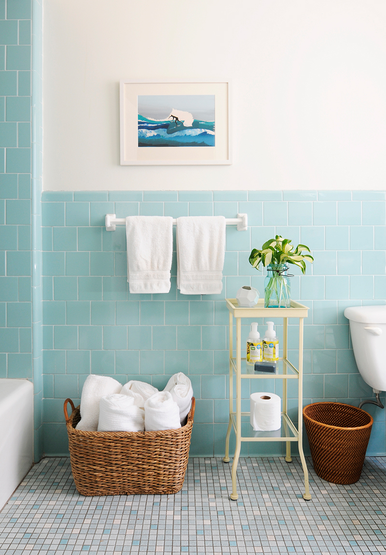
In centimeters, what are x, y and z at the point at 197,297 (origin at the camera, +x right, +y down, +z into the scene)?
(2, 10, 180)

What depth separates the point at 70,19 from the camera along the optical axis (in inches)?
69.2

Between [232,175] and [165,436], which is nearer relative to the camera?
[165,436]

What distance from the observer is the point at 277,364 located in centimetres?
182

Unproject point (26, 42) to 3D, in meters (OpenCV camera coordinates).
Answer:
(-0.76, -1.07, 1.71)

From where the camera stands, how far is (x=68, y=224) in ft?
5.88

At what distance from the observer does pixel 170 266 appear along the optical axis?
1.70 metres

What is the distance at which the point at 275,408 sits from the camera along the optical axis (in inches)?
61.2

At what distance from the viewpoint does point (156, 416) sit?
1.47 metres

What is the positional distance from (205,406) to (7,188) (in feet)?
4.57

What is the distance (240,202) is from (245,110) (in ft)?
1.43

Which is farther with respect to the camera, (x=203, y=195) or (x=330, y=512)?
(x=203, y=195)

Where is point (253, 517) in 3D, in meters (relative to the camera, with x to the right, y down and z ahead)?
(0.23, 0.90, 1.40)

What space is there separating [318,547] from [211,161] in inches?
62.6

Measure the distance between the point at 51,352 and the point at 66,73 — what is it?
4.40ft

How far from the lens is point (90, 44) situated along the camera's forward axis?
176cm

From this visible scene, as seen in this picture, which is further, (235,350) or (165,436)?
(235,350)

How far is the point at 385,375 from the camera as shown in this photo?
1642 millimetres

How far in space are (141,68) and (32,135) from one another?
0.60 metres

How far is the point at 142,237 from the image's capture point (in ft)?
5.53

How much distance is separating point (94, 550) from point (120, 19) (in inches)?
85.9
